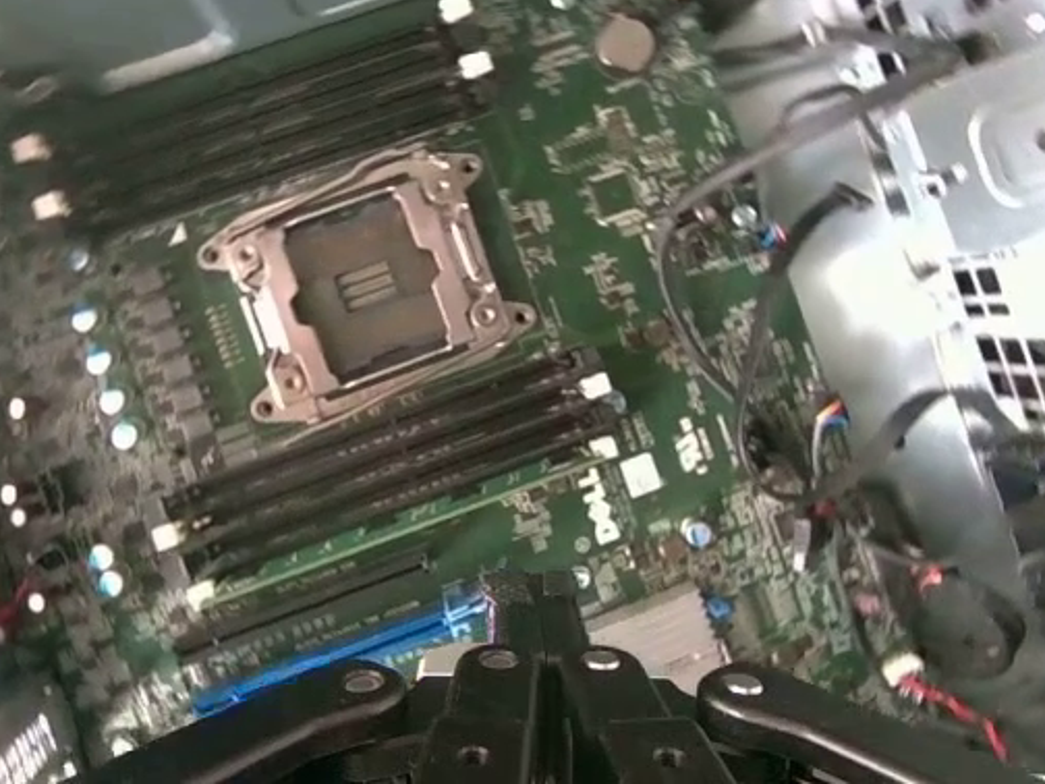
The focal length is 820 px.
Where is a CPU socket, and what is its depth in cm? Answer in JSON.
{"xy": [363, 281], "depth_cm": 28.3}
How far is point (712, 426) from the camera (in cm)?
29.2
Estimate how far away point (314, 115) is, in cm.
28.3
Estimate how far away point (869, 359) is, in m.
0.318
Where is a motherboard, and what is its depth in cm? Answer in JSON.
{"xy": [291, 337], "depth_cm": 27.5}
